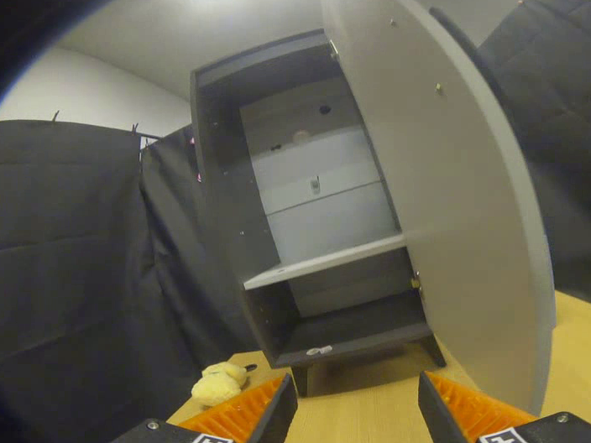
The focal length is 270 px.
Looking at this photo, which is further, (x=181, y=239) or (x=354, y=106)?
(x=181, y=239)

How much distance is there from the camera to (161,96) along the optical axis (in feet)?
6.595

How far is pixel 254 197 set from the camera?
0.767 m

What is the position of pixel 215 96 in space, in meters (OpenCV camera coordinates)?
(-0.244, -0.405, 0.680)

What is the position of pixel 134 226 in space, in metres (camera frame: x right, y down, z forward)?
(-0.774, -0.005, 1.156)

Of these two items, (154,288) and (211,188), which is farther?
(154,288)

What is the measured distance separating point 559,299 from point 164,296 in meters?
1.451

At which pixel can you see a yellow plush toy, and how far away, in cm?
(218, 385), 56.4 cm

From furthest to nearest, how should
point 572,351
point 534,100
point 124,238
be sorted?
point 124,238 → point 534,100 → point 572,351

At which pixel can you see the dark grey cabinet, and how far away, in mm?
[218, 166], 611 mm

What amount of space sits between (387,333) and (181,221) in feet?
3.429

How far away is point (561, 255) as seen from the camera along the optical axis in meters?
0.671

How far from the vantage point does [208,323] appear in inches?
43.13

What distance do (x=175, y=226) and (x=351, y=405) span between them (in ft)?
3.595

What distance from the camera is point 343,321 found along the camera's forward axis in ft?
2.095

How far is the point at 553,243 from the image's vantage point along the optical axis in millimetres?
713

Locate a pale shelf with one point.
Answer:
(324, 263)

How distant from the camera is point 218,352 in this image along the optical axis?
1072 mm

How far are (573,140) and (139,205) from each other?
1814 millimetres

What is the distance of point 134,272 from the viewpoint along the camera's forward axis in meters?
1.056
